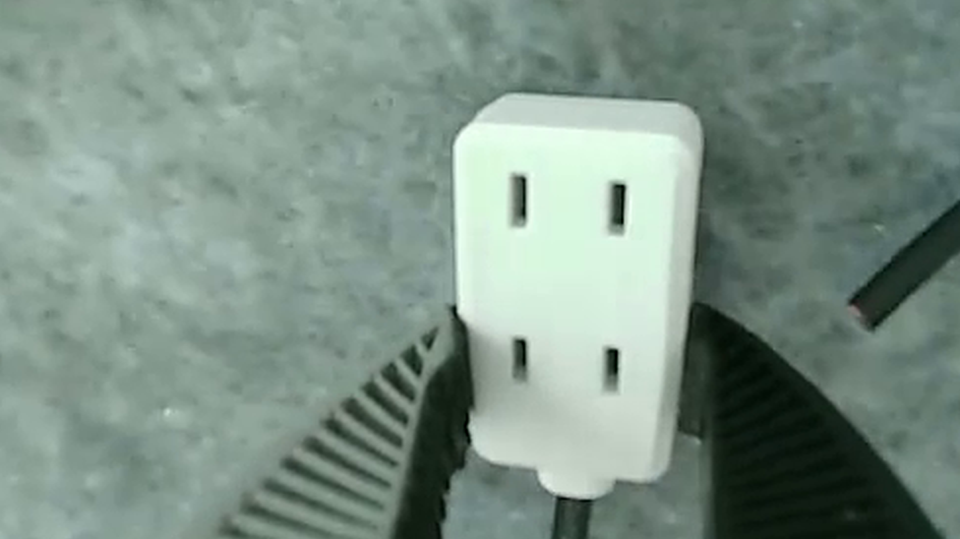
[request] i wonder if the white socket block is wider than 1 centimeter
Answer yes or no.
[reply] yes
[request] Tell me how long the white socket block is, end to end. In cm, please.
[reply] 5.4 centimeters
